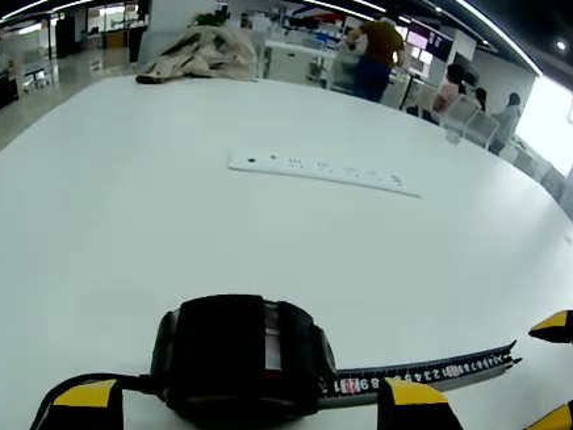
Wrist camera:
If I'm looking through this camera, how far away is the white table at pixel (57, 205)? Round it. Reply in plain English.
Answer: The white table at pixel (57, 205) appears at a camera distance of 9 in.
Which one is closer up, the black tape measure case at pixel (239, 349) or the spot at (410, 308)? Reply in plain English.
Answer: Measured from the camera, the closer of the black tape measure case at pixel (239, 349) and the spot at (410, 308) is the black tape measure case at pixel (239, 349).
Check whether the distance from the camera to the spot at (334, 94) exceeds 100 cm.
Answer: No
